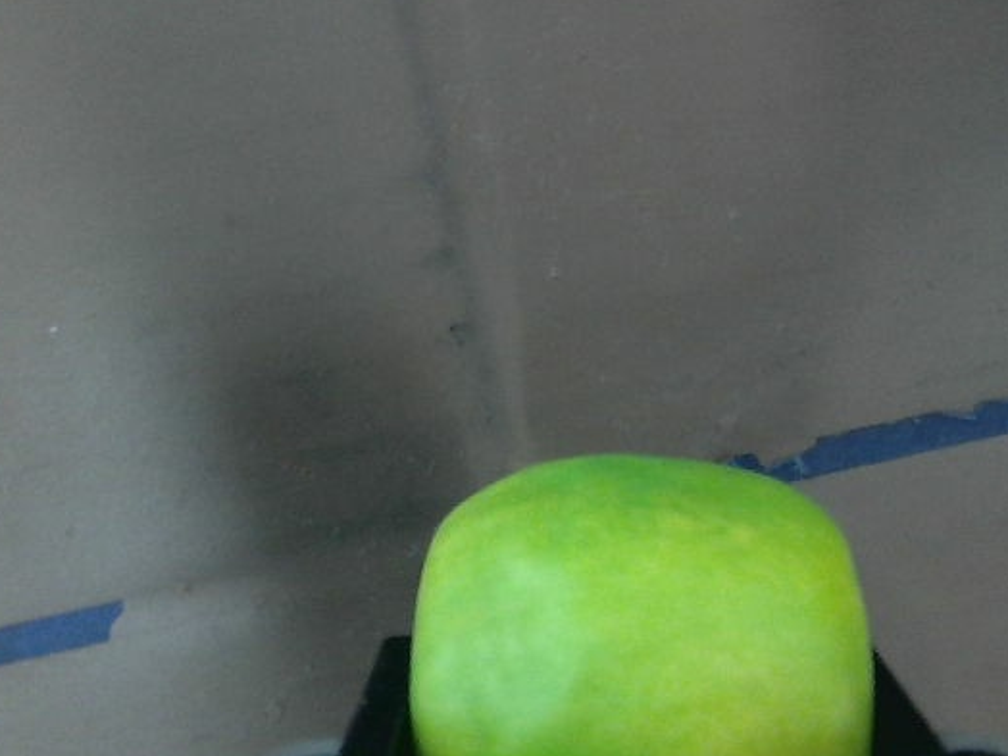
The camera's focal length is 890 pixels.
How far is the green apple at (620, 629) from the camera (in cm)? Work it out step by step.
Actual span ≈ 6.9 cm
Opposite edges: (414, 629), (866, 629)
Span in pixels = 866 − 414 = 452 px
Distance = focal length × actual span / span in pixels = 890 × 6.9 / 452 = 13.6 cm
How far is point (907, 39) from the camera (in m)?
0.213
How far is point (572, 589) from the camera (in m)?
0.127
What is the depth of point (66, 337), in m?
0.216
